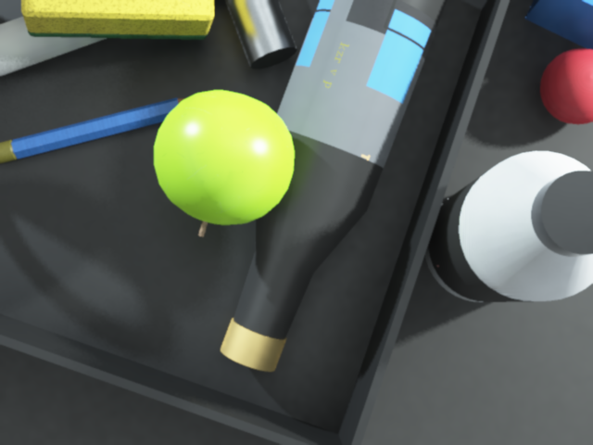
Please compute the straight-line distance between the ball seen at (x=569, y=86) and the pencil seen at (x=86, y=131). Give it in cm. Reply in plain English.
approx 25.4 centimetres
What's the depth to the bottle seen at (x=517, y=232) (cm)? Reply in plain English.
About 32.5 centimetres.
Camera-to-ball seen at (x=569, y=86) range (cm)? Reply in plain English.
43.6 centimetres from the camera.
